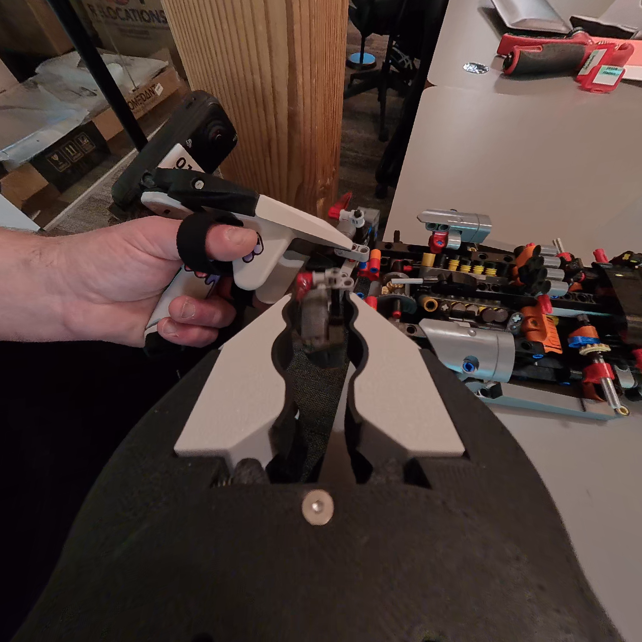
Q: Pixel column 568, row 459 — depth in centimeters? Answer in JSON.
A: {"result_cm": 15.0}
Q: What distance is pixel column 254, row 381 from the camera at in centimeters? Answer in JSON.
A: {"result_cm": 8.0}
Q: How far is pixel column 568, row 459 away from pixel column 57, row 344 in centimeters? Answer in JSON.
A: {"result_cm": 37.4}
